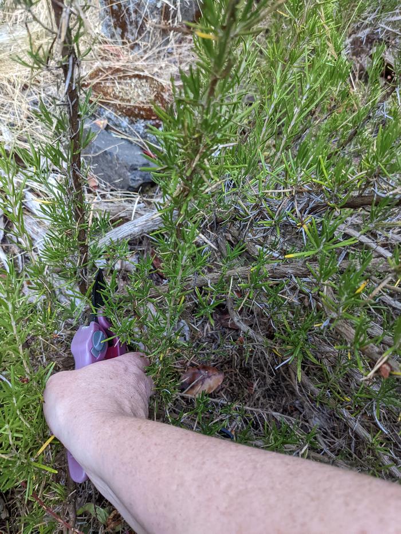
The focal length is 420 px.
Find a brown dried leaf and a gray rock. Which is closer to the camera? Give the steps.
Brown dried leaf: pixel (201, 379), depth ≈ 44.5 cm
Gray rock: pixel (116, 161), depth ≈ 59.1 cm
Comparison: 44.5 < 59.1
Closer: brown dried leaf
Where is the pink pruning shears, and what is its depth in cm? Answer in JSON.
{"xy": [93, 351], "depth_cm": 38.8}
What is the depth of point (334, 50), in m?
0.362
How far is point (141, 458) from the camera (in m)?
0.272
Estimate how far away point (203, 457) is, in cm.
25.4
